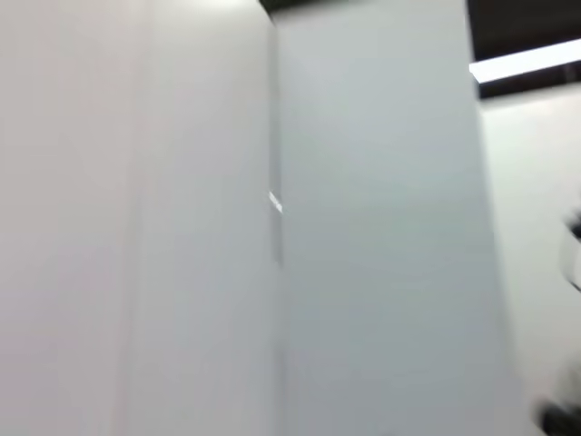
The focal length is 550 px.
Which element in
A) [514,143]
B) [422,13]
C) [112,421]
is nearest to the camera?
[112,421]

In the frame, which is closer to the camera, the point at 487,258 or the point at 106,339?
the point at 106,339

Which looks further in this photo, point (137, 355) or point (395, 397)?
point (395, 397)

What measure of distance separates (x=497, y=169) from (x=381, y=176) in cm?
209.6

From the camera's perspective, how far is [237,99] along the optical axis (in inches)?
38.77

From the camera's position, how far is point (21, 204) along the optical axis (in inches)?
22.19

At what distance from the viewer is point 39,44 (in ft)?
1.96

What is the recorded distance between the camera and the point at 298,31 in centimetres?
117.0

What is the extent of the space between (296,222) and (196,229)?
281 millimetres

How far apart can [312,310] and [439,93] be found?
45.8cm

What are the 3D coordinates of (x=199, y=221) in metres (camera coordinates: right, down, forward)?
(-0.130, 0.001, 0.839)

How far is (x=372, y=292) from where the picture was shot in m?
0.97

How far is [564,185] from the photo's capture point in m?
2.75

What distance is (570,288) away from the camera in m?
2.62

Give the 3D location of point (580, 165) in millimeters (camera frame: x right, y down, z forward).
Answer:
(1451, -269, 2741)

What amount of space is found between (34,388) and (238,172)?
507 mm

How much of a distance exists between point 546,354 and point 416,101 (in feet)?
6.64

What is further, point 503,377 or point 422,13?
point 422,13

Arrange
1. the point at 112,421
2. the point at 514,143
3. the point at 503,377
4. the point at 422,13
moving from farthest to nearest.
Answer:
the point at 514,143 → the point at 422,13 → the point at 503,377 → the point at 112,421

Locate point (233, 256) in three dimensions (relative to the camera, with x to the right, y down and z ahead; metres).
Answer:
(-0.084, 0.060, 0.916)

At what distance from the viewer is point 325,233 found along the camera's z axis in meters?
1.03

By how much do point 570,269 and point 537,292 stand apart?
0.18 metres

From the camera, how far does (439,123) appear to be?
99.6 cm
